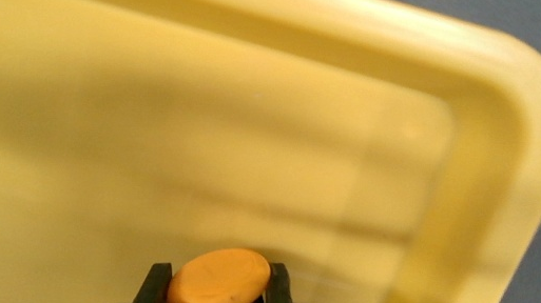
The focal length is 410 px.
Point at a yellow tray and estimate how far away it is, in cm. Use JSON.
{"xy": [126, 99], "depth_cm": 15.9}
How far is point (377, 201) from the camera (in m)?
0.163
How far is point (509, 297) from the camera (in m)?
0.172
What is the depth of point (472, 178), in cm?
14.6
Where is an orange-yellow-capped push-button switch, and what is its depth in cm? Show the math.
Pixel: (219, 283)
Opposite edges: (168, 302), (269, 268)
Size in the image = sqrt((269 - 168)^2 + (302 - 268)^2) = 107 px
Physical size ≈ 3.8 cm
Depth = focal length * physical size / size in the image = 410 * 3.8 / 107 = 14.6 cm
